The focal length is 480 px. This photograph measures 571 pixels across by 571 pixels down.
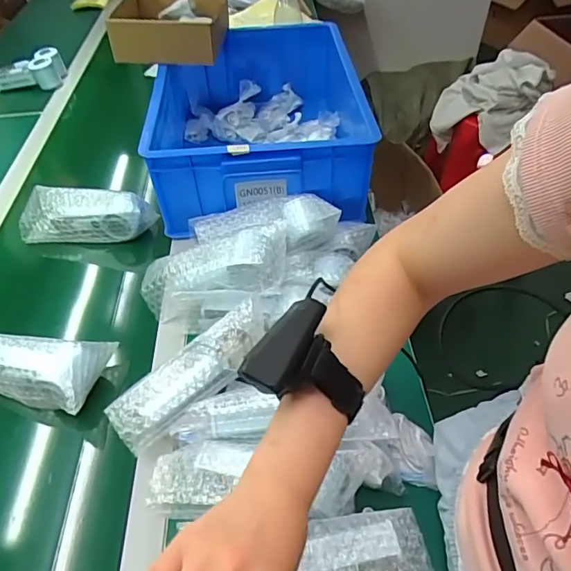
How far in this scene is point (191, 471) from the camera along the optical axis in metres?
0.469

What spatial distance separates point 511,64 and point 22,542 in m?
1.593

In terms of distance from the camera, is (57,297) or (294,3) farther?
(57,297)

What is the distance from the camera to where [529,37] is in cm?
215.7

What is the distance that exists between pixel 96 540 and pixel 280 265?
36.0 centimetres

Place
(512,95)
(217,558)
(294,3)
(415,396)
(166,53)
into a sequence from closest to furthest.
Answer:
(217,558) < (415,396) < (166,53) < (294,3) < (512,95)

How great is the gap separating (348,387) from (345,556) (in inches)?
6.79

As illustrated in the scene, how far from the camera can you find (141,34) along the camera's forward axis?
810 mm

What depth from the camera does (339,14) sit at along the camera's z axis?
1438 mm

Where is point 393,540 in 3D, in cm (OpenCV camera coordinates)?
(9.2, 21.9, 41.5)

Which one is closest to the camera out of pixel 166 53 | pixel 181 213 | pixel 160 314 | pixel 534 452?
pixel 534 452

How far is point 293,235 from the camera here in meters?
0.657

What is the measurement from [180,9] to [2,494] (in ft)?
3.111

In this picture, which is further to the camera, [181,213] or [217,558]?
[181,213]

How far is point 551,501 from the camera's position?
28.8 cm

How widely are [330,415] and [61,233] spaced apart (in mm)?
627

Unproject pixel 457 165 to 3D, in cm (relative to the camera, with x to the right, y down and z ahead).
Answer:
(53.4, -37.1, 149.8)

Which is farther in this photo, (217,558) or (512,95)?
(512,95)

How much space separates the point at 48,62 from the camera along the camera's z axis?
1.148m

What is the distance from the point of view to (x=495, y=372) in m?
0.676

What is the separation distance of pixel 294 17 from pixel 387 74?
75.9cm

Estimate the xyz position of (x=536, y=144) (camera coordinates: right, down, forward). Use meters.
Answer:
(0.128, -0.072, 0.247)

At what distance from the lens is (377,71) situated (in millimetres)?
1826
